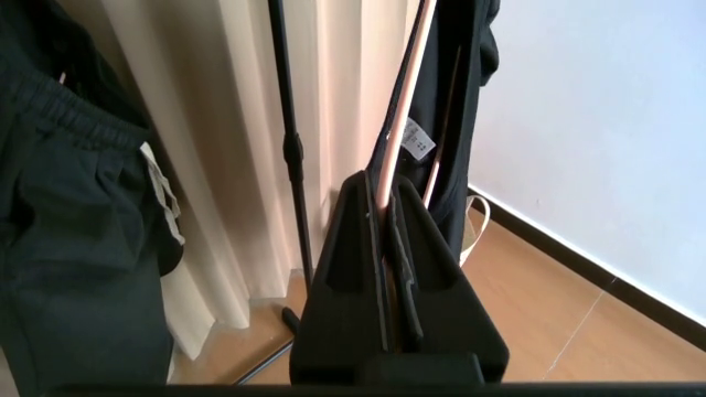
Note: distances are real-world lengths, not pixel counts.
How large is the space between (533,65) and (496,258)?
73.3 cm

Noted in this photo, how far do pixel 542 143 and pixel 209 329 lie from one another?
1306 mm

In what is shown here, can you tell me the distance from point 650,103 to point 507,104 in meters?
0.429

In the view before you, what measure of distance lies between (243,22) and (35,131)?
1.860 ft

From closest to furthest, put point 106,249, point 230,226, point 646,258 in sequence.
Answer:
point 106,249, point 230,226, point 646,258

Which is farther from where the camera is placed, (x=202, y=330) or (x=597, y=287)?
(x=597, y=287)

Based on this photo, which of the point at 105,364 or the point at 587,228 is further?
the point at 587,228

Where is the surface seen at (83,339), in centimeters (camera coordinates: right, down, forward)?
(-22.0, 11.6, 29.7)

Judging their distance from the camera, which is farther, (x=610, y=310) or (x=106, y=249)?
(x=610, y=310)

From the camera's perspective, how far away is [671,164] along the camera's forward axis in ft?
3.356

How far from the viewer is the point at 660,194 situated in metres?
1.078

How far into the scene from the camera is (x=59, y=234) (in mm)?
265

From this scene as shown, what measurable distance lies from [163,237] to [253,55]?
0.492 metres

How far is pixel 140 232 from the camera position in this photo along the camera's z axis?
38.1cm

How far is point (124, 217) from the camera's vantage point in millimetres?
359

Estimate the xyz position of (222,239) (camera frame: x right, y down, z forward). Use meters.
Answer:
(-0.349, 0.113, 0.990)

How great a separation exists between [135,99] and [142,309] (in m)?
0.394

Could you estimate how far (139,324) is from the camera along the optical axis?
1.204 feet

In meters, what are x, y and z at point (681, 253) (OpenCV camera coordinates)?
(1.009, 0.167, 1.100)

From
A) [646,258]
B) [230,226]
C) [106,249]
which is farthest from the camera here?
[646,258]

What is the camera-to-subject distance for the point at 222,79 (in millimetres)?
723

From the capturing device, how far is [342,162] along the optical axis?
117.3 centimetres

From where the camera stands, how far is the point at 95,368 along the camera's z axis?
32.1 cm
